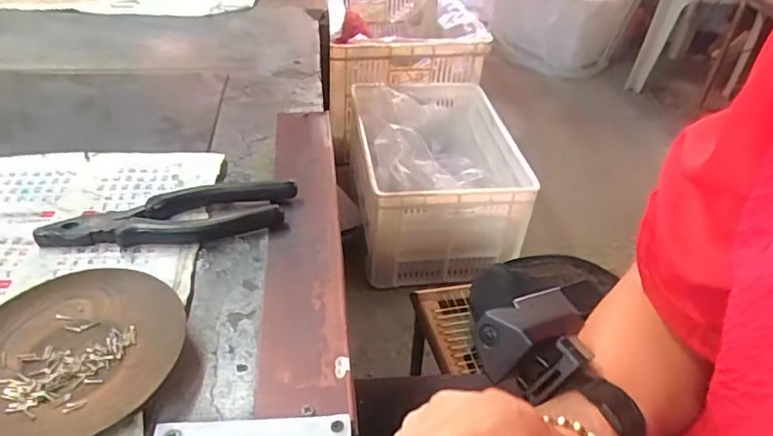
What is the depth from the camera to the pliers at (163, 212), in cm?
39.7
